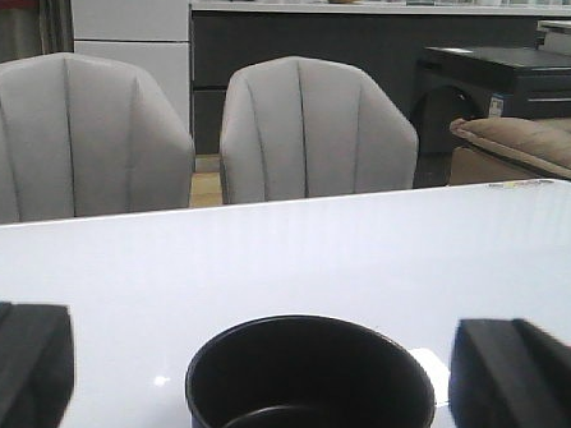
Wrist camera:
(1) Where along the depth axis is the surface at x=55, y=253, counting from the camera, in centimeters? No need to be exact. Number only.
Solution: 80
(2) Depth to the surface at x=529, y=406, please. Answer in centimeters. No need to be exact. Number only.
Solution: 9
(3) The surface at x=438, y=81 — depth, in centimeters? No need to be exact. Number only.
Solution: 240
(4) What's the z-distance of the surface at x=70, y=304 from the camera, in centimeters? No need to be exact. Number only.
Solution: 68
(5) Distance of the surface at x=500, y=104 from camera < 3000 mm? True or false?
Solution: true
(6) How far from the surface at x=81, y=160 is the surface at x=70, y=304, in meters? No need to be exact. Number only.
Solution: 0.72
